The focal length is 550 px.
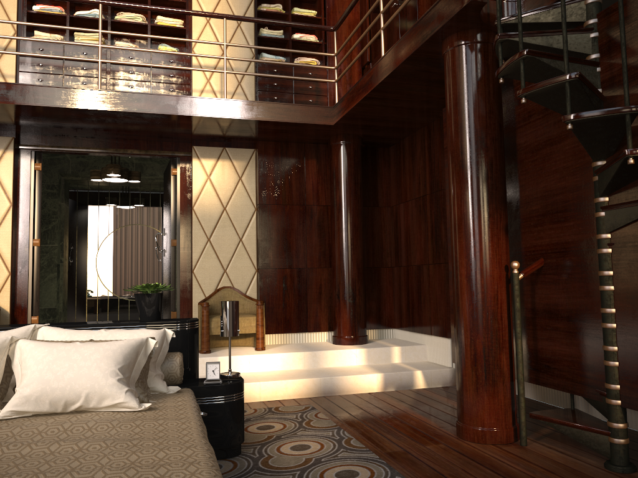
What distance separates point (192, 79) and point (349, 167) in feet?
5.61

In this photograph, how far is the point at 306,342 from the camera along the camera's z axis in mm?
5248

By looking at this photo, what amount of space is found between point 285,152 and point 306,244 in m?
0.91

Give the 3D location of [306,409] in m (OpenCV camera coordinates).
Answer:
(-0.08, 1.13, 3.66)

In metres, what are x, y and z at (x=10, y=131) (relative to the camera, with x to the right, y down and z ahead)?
(-2.66, -0.93, 4.78)

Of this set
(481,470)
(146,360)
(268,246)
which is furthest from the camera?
(268,246)

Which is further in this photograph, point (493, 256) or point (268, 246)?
point (268, 246)

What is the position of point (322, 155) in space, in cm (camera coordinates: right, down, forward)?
(3, -82, 542)

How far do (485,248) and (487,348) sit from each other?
52cm

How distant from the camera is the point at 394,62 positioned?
3.56m

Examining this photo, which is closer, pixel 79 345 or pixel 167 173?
pixel 79 345

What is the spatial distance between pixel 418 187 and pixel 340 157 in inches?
30.4

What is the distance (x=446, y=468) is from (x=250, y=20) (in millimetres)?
3812

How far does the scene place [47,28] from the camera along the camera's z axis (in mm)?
5243

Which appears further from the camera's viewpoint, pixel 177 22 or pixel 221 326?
pixel 177 22

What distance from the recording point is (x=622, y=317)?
2414mm

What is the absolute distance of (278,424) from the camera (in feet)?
10.8

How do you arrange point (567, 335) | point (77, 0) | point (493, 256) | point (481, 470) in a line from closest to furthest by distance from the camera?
1. point (481, 470)
2. point (567, 335)
3. point (493, 256)
4. point (77, 0)

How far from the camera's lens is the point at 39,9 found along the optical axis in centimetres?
505

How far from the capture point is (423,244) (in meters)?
4.90

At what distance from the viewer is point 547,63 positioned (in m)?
2.43

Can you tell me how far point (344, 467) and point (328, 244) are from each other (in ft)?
9.93

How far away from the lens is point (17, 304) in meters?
4.77
